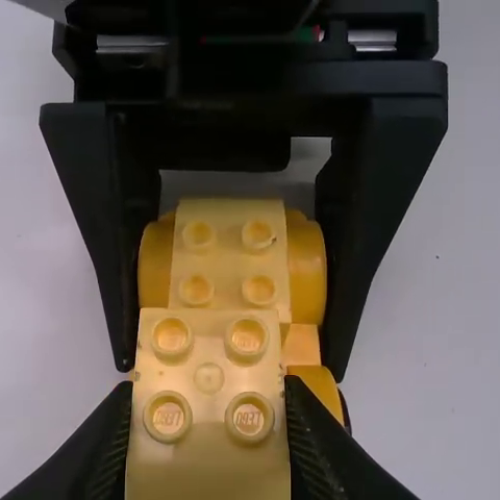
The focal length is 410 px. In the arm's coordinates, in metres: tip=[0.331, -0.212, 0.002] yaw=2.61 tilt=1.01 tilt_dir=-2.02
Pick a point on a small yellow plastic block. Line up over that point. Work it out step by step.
Small yellow plastic block: pixel (208, 421)
Going straight down, the gripper lands at: (208, 401)
Error right in the image ≈ 0.001 m
Error up in the image ≈ -0.006 m
Image right, in the arm's axes = (cos(yaw), sin(yaw)) = (cos(2.61), sin(2.61)) = (-0.862, 0.507)
Image up, in the arm's axes = (-sin(yaw), cos(yaw)) = (-0.507, -0.862)
Move = error right × image right + error up × image up = 0.001 × (-0.862, 0.507) + (-0.006) × (-0.507, -0.862) = (0.002, 0.006) m
New position = tip + move = (0.331, -0.212) + (0.002, 0.006) = (0.333, -0.206) m
Distance to move = √(0.002² + 0.006²) = 0.006 m
Lined up already (within 0.02 m)? 0.006 < 0.02, so yes
